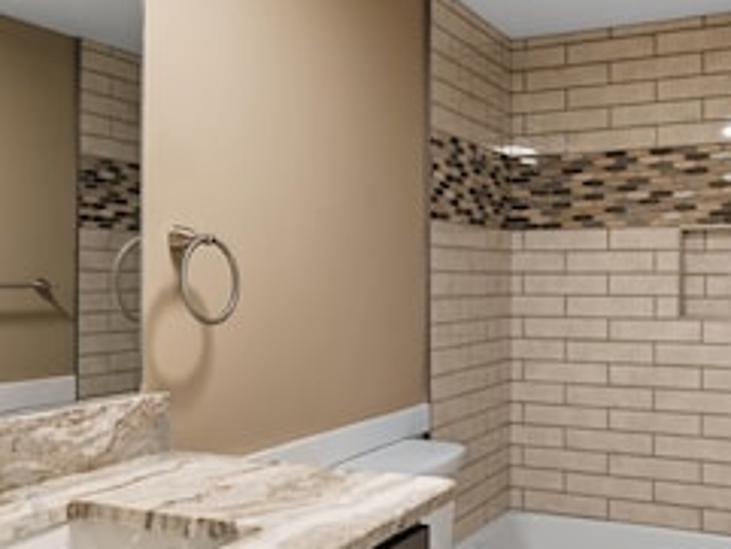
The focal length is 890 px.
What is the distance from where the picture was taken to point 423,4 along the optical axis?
9.71 ft

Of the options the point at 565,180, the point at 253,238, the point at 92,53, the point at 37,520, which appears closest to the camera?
the point at 37,520

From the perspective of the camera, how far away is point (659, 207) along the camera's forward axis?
3.35 meters

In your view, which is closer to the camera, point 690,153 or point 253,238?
point 253,238

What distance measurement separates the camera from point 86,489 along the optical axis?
1480mm

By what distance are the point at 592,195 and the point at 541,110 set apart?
1.35ft

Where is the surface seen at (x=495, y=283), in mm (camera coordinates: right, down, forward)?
(525, 33, 3519)

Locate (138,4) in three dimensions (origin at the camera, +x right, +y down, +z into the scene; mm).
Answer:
(-445, -533, 1740)

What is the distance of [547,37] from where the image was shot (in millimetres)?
3562

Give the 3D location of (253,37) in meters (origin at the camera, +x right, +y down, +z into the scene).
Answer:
(-0.26, -0.56, 2.09)

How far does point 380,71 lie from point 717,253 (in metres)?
1.51

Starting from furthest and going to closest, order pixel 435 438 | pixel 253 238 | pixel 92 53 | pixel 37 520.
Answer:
pixel 435 438
pixel 253 238
pixel 92 53
pixel 37 520

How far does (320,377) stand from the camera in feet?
7.77

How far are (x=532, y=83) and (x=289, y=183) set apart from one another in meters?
1.72

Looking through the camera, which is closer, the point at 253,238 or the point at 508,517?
the point at 253,238

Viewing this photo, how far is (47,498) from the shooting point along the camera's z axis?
142cm

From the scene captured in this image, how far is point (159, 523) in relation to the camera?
4.43 feet

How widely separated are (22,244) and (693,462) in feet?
8.62

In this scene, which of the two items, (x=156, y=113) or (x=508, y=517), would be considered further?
(x=508, y=517)

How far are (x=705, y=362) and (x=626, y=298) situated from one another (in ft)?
1.22

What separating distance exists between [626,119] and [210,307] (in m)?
2.10

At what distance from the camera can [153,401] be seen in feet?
5.84

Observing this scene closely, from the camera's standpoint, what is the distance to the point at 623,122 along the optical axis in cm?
342
